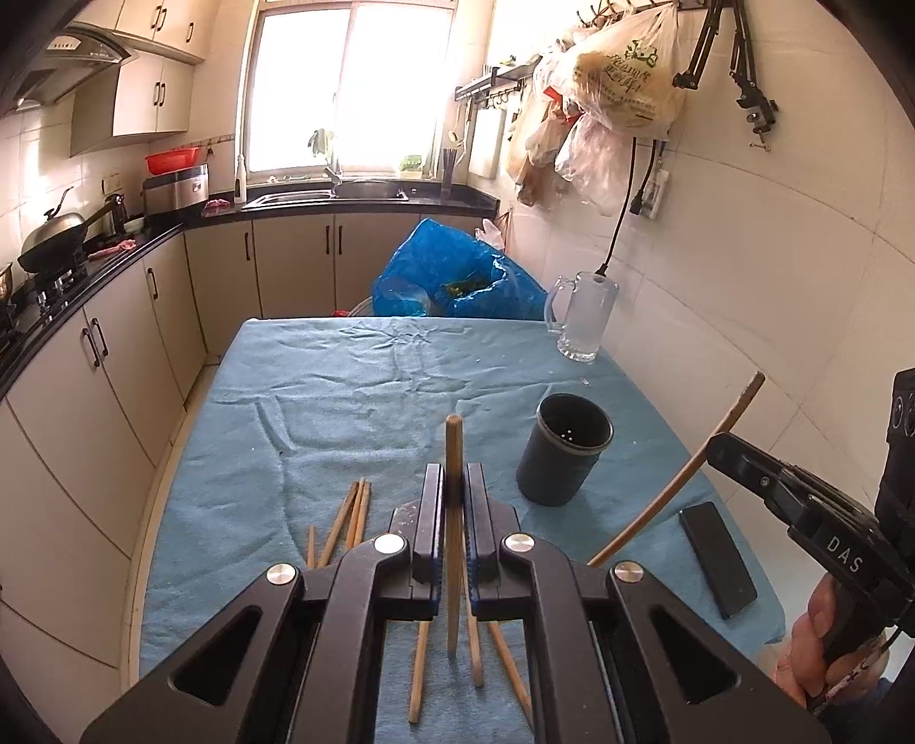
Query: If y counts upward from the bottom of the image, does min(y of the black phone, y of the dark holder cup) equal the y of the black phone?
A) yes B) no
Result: A
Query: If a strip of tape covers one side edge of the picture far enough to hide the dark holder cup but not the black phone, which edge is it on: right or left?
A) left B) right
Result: A
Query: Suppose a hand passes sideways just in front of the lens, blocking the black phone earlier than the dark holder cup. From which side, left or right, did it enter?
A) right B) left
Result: A
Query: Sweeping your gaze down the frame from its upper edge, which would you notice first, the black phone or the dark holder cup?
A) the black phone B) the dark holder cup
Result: B
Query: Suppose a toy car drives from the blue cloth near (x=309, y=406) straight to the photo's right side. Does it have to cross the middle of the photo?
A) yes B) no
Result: A
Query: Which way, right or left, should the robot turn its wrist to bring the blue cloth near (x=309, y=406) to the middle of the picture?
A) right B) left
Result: B
